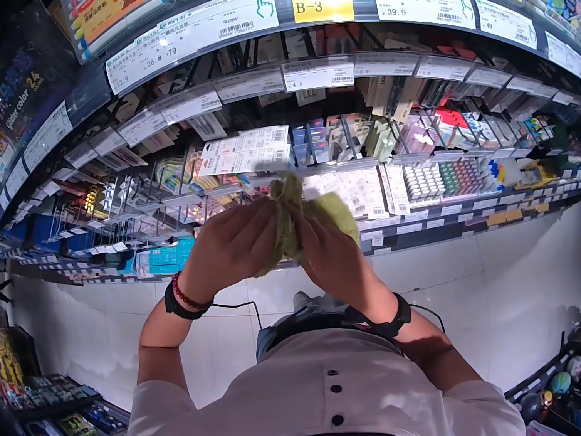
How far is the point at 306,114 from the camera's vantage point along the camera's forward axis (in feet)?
1.796

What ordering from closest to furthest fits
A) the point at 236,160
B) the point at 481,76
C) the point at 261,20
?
1. the point at 261,20
2. the point at 481,76
3. the point at 236,160

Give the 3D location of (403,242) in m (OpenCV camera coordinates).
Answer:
(0.618, 0.135, 1.184)

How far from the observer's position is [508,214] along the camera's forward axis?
107.4 centimetres

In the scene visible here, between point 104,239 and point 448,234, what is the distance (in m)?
1.779

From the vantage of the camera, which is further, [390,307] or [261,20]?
[390,307]

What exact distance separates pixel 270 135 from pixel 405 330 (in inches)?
17.78

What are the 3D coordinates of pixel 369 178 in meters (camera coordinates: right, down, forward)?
(0.246, -0.123, 0.705)

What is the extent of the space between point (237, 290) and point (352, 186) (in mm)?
1034

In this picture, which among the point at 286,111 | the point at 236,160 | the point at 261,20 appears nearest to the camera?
the point at 261,20

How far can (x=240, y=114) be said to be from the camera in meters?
0.662

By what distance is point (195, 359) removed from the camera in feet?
3.936

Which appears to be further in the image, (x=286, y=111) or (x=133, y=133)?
(x=286, y=111)

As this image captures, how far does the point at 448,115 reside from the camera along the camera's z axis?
49.1 cm

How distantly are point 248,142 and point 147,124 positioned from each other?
0.266m

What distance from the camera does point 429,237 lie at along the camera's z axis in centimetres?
117.1

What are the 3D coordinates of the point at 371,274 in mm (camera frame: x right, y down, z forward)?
(102, 72, 281)

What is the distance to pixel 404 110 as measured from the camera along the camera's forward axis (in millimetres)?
416

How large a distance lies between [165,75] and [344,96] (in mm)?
480

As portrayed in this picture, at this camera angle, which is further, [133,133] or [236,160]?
[236,160]

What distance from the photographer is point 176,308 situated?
0.253 meters

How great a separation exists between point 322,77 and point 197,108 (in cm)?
15.3

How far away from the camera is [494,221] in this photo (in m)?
1.078
